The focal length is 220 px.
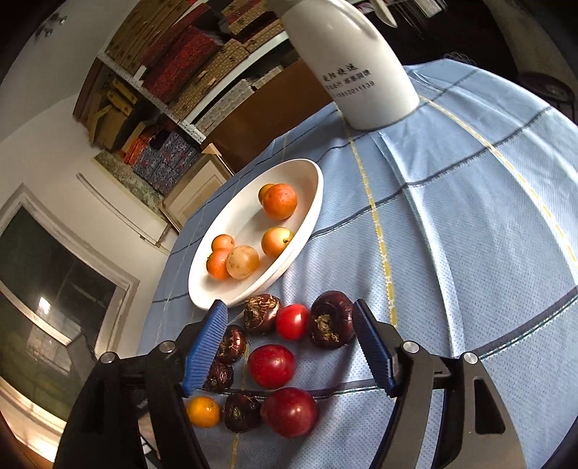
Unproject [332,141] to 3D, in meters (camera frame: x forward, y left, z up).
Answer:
(0.356, -0.073, 0.184)

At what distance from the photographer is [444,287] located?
12.8 cm

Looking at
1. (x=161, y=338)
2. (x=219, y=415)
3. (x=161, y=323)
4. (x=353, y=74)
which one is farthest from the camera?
(x=161, y=323)

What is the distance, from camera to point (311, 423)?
11.6 cm

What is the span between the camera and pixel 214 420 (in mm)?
167

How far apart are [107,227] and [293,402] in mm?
1561

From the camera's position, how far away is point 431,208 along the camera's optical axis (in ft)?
0.550

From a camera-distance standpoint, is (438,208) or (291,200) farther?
(291,200)

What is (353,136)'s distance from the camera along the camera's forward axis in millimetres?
329

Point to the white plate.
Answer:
(311, 202)

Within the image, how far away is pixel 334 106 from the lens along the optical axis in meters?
0.454

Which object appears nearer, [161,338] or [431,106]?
[431,106]

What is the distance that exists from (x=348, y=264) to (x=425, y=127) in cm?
21.9

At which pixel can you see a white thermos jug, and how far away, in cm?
[354, 72], 23.0 cm

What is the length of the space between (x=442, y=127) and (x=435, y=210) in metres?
0.143

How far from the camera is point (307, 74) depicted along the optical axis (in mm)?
833

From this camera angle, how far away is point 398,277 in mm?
159

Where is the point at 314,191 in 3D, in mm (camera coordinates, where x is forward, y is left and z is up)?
(271, -30, 68)

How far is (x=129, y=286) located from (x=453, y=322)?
160.7 centimetres

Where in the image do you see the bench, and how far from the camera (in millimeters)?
(452, 224), 147 millimeters
